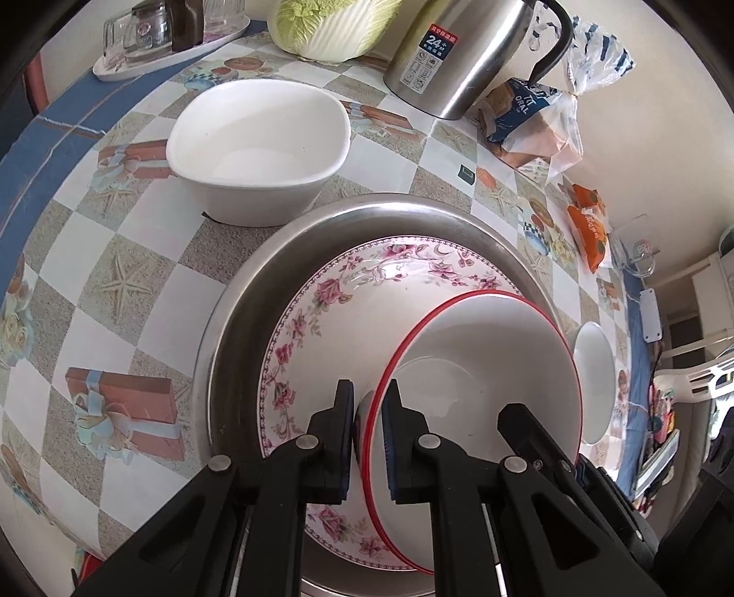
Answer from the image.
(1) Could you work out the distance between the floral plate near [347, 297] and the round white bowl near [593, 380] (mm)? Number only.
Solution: 272
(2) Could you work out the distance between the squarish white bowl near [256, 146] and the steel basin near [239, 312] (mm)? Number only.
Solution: 166
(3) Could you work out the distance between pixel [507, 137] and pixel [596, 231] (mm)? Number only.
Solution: 192
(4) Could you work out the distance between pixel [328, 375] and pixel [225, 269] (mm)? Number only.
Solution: 98
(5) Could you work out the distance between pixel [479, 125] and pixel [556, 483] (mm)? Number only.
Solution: 439
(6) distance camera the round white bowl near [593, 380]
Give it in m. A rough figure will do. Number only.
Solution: 0.22
